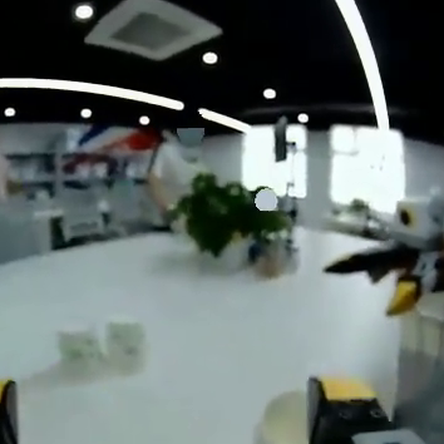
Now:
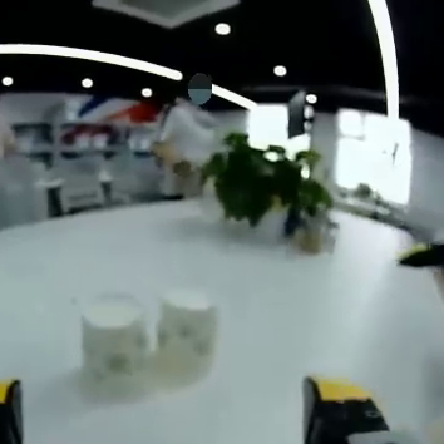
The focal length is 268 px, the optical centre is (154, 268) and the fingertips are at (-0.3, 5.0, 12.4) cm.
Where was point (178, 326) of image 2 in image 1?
[115, 336]
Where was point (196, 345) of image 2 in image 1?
[129, 349]
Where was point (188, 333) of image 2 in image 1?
[120, 340]
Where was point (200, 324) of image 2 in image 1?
[127, 333]
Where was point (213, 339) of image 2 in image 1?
[143, 346]
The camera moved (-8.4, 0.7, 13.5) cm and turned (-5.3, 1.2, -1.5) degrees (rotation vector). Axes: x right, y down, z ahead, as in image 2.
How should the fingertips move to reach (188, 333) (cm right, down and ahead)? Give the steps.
Match in image 1: (120, 340)
Lens distortion: small
Corrected for the turn = (120, 340) rotated by (5.3, -1.2, 1.5) degrees = (113, 313)
Disparity in x = 113 - 188 = -75 px
Pixels from centre = 113 - 154 = -41 px
Depth = (focal length * move right - pixels from centre * move ahead) / disparity = (268 * (-8.4) - (-41) * 13.5) / (-75) = (-2251.2 - (-553.5)) / (-75) = -1697.7 / (-75) = 22.6 cm
Right of the camera ≈ 3.0 cm
Down from the camera ≈ 5.6 cm
Offset = (right, down, depth) - fingertips = (3.0, 5.6, 22.6) - (-0.3, 5.0, 12.4) = (3.3, 0.6, 10.2) cm
Would the fingertips close on that exact spot? no
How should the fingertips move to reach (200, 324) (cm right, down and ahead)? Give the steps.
Match in image 1: (127, 333)
Lens distortion: small
Corrected for the turn = (127, 333) rotated by (5.3, -1.2, 1.5) degrees = (120, 307)
Disparity in x = 120 - 200 = -80 px
Pixels from centre = 120 - 154 = -34 px
Depth = (focal length * move right - pixels from centre * move ahead) / disparity = (268 * (-8.4) - (-34) * 13.5) / (-80) = (-2251.2 - (-459)) / (-80) = -1792.2 / (-80) = 22.4 cm
Right of the camera = (x - centre x) * depth / focal length = (200 - 154) * 22.4 / 268 = 3.8 cm
Down from the camera = (y - centre y) * depth / focal length = (324 - 268) * 22.4 / 268 = 4.7 cm
Offset = (right, down, depth) - fingertips = (3.8, 4.7, 22.4) - (-0.3, 5.0, 12.4) = (4.1, -0.3, 10.0) cm
Would the fingertips close on that exact spot? no
